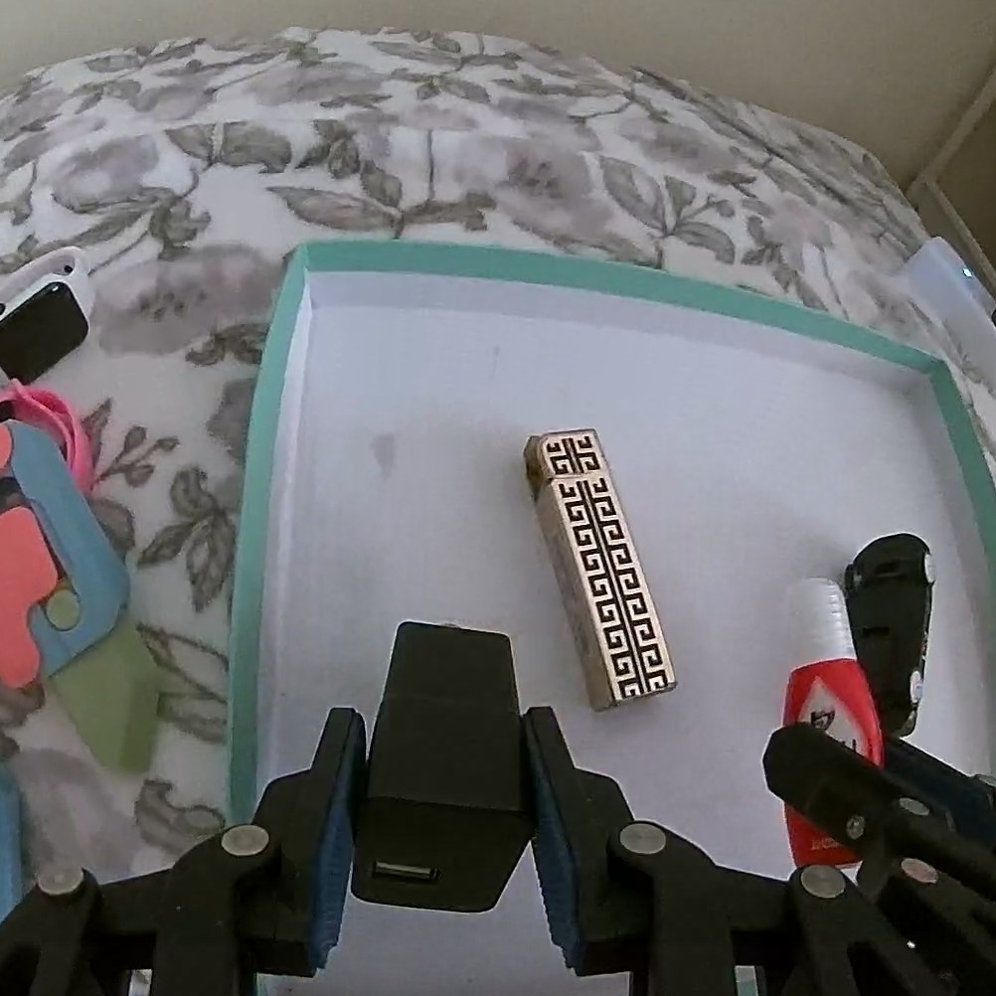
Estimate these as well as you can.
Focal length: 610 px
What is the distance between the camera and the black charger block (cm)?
9.5
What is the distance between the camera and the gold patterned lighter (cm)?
15.8
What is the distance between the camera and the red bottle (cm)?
12.2
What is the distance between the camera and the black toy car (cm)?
15.4
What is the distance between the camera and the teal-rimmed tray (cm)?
13.7
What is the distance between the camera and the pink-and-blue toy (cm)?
13.2
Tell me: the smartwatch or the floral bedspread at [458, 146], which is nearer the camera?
smartwatch
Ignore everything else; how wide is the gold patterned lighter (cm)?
2.3
